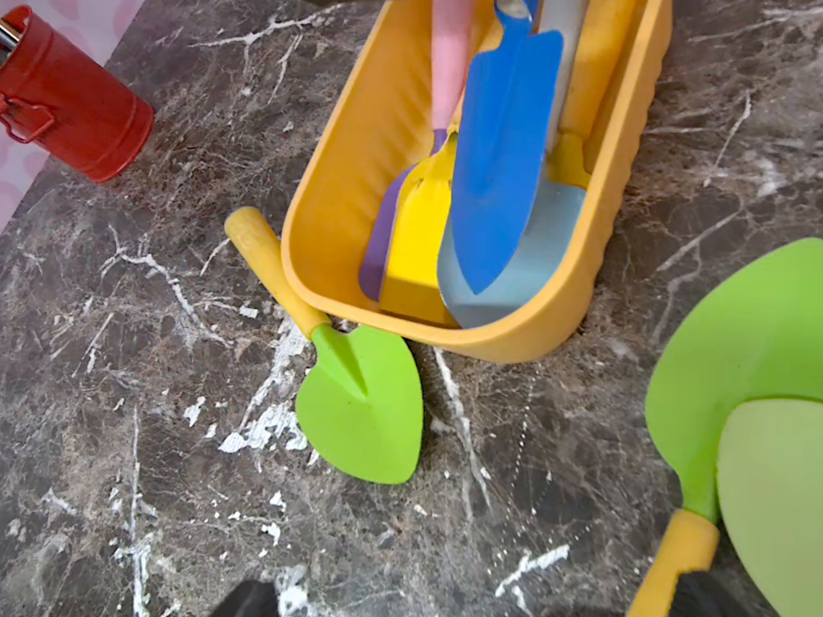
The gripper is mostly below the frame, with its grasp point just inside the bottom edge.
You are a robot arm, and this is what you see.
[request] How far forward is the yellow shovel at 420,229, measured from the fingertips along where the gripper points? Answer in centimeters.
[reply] 22.1cm
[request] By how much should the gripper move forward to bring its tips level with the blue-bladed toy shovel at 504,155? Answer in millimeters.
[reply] 178mm
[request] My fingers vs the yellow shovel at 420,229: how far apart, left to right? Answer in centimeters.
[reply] left by 2.6cm
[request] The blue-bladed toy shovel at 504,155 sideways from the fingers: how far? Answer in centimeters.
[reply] right by 1.6cm
